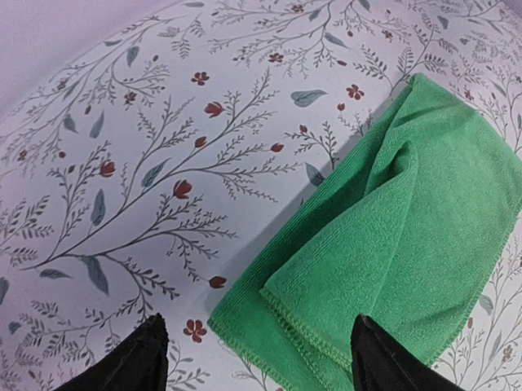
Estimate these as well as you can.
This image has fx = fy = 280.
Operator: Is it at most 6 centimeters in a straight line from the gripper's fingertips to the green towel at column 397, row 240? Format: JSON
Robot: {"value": false}
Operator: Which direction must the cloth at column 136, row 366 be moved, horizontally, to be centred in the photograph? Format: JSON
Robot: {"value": "right"}
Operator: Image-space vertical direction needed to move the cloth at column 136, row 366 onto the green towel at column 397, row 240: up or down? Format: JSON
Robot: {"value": "up"}
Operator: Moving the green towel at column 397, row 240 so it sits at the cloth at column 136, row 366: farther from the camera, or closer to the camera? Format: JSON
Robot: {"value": "closer"}
